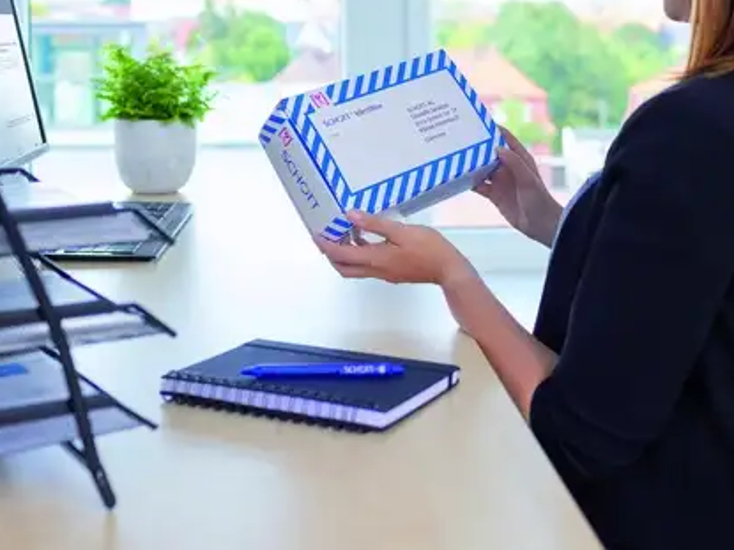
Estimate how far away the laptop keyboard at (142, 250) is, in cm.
176.2
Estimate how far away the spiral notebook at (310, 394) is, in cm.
104.0
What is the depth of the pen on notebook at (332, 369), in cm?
109.5
